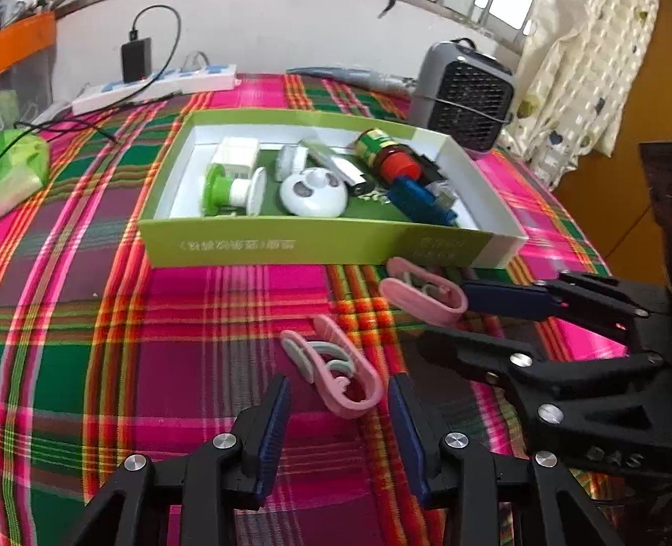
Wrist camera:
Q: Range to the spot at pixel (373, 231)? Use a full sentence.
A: Measured from the camera, the spot at pixel (373, 231) is 16.0 cm away.
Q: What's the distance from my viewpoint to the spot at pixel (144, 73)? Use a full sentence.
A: Measured from the camera, the spot at pixel (144, 73) is 30.5 cm away.
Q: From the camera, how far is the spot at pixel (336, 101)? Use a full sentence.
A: The camera's distance to the spot at pixel (336, 101) comes out to 37.7 cm.
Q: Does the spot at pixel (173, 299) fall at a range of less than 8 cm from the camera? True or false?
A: false
